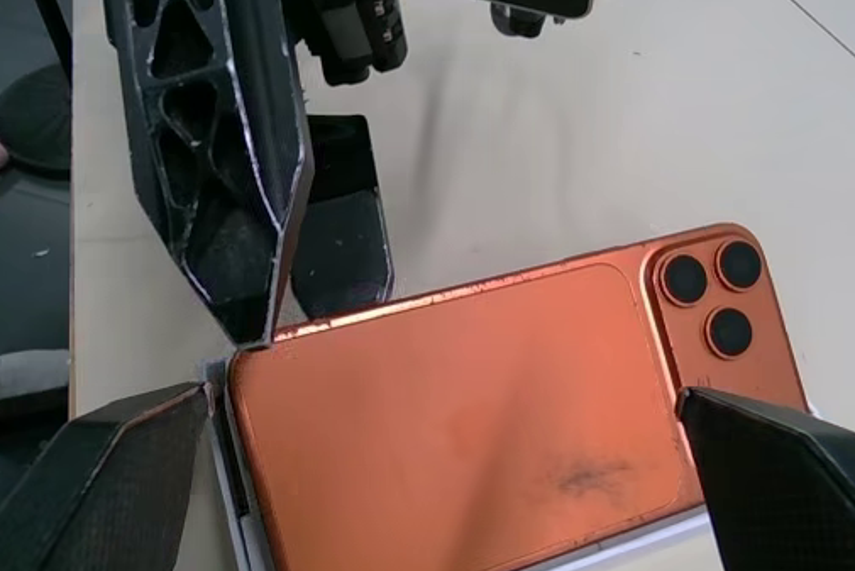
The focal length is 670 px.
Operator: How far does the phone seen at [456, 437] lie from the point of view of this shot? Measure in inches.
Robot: It's about 6.2 in away.
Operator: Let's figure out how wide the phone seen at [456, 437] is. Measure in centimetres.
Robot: Something like 6.9 cm.
